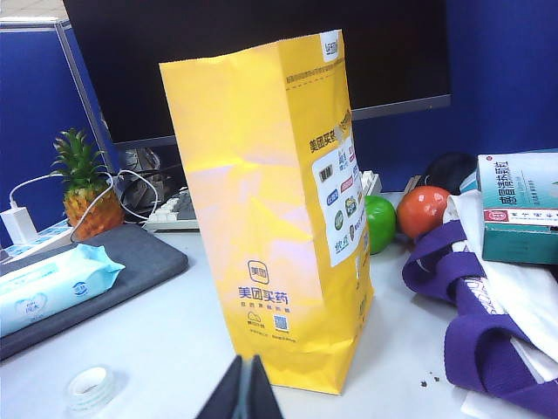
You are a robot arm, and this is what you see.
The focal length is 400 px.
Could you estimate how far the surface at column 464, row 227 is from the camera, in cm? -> 41.2 centimetres
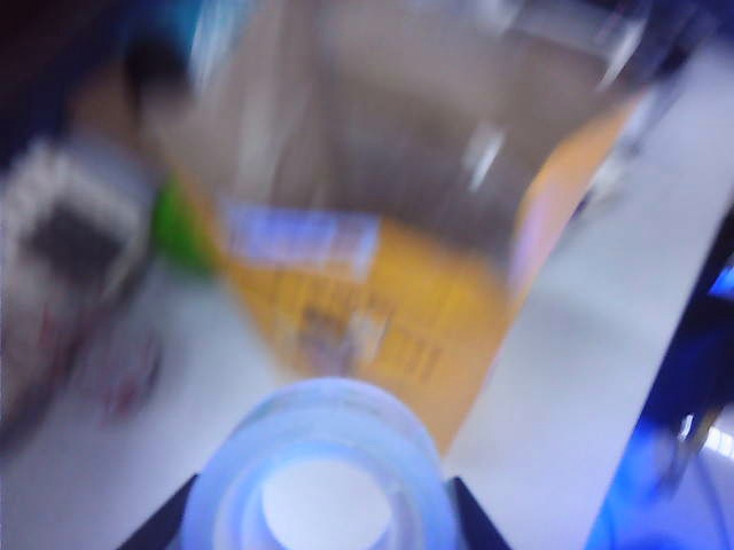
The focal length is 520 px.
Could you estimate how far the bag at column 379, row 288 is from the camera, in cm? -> 18.0 centimetres
